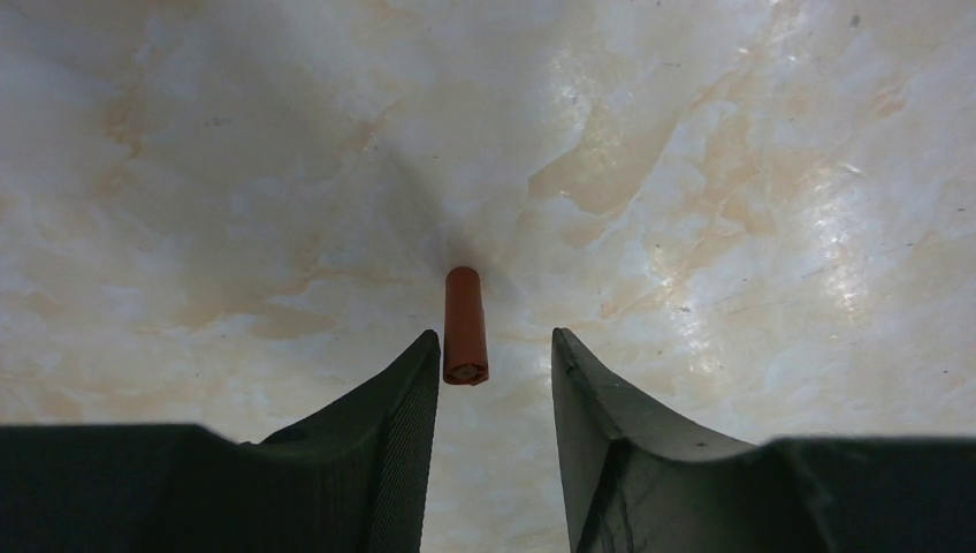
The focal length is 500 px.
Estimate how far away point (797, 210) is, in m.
0.152
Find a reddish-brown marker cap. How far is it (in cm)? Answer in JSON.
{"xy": [465, 350], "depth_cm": 12.8}
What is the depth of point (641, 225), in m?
0.152
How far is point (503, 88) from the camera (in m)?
0.125
